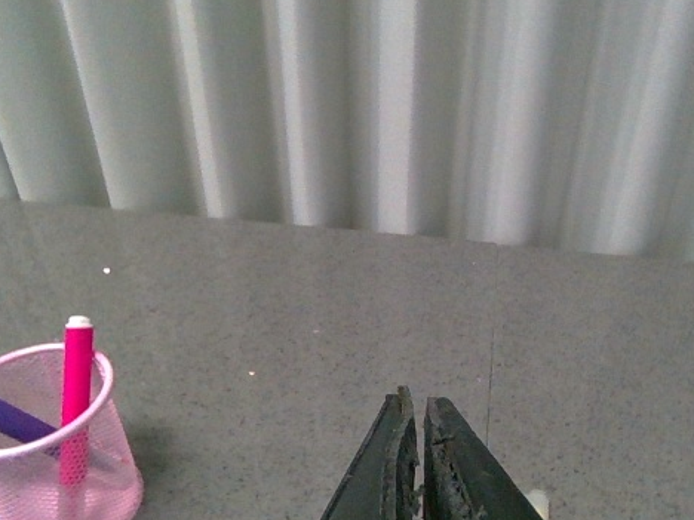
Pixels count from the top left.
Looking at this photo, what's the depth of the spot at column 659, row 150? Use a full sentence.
Looking through the camera, the spot at column 659, row 150 is about 57.5 cm away.

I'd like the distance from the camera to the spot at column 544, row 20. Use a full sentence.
The spot at column 544, row 20 appears at a camera distance of 55.4 cm.

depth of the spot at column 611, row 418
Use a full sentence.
Along the camera's viewing axis, the spot at column 611, row 418 is 41.2 cm out.

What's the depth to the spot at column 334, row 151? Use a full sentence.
From the lens, the spot at column 334, row 151 is about 69.2 cm away.

